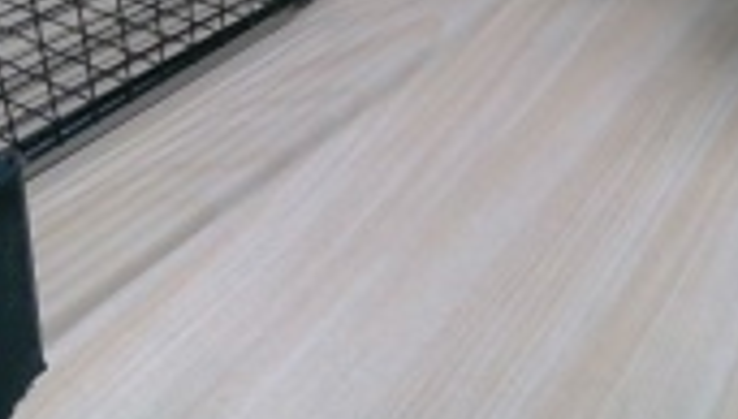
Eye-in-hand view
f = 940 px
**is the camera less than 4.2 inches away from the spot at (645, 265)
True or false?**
false

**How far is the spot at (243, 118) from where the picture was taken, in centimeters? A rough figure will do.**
27

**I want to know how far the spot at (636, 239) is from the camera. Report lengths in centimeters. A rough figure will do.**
24

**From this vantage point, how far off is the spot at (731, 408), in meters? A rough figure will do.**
0.20

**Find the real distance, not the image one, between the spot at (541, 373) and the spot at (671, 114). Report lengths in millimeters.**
118

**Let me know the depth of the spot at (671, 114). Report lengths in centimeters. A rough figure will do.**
28

